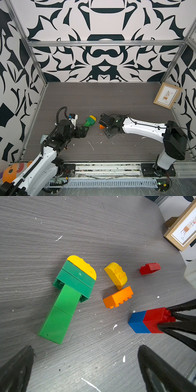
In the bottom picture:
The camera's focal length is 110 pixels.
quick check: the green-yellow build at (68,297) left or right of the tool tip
Left.
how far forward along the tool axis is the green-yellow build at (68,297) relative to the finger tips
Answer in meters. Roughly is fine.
0.08 m.
